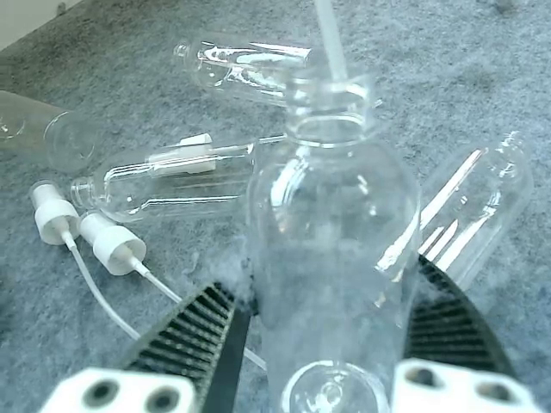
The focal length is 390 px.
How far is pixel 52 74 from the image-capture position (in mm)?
342

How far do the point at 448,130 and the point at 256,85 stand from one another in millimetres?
130

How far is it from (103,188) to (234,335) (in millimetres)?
182

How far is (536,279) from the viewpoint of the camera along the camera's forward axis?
0.572 ft

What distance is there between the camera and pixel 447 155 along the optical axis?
22.2cm

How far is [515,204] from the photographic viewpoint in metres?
0.197

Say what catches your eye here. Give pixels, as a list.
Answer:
- clear plastic bottle [331,224]

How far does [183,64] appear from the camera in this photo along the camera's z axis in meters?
0.318

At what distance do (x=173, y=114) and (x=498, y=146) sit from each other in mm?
213

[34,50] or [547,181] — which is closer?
[547,181]

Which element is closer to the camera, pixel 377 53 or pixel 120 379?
pixel 120 379

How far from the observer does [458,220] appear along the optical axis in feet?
0.647

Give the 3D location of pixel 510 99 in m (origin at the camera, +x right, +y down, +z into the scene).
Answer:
(0.143, -0.064, 0.237)

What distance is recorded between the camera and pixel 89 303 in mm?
208

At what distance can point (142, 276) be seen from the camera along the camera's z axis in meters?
0.212

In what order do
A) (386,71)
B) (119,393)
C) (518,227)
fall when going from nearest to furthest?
1. (119,393)
2. (518,227)
3. (386,71)

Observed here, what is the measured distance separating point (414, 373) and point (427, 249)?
0.124m

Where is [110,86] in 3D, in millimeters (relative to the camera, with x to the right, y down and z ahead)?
(-133, -96, 317)
